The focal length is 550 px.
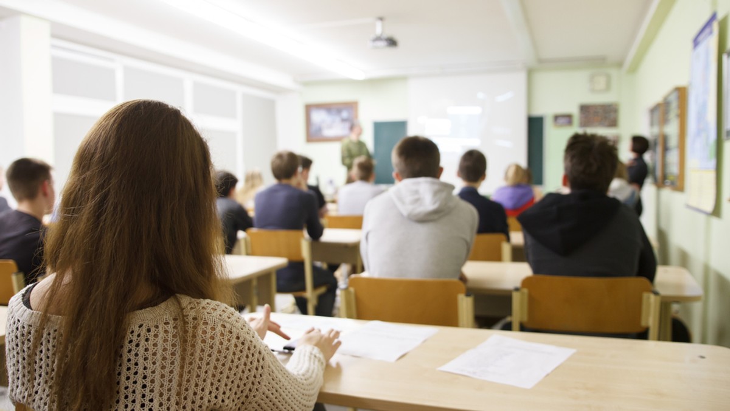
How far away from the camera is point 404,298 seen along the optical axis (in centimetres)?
189

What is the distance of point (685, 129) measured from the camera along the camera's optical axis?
4012 mm

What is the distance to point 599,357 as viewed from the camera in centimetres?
138

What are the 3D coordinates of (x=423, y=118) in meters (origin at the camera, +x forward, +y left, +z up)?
(9.21, -0.98, 1.45)

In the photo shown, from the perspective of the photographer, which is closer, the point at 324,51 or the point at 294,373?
the point at 294,373

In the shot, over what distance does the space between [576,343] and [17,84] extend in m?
5.69

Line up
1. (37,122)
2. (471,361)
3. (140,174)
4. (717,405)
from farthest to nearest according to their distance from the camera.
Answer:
(37,122)
(471,361)
(717,405)
(140,174)

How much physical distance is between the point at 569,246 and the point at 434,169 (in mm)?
741

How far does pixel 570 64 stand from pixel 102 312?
8511mm

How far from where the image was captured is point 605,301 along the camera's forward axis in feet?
6.08

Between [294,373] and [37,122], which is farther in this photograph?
[37,122]

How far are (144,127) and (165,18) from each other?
219 inches

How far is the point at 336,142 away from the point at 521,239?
6.61 m

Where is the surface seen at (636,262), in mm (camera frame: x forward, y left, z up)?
(2158, -1063, -225)

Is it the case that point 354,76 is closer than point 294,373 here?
No

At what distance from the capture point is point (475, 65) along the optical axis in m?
8.55

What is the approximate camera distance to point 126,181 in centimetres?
90

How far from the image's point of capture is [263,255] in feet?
12.0

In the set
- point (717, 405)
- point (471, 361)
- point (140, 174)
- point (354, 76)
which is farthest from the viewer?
point (354, 76)

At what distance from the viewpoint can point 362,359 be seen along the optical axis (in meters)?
1.40

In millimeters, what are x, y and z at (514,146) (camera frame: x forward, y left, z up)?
(8789, -2395, 937)

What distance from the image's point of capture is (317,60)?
25.1 feet

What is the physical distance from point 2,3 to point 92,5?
80cm
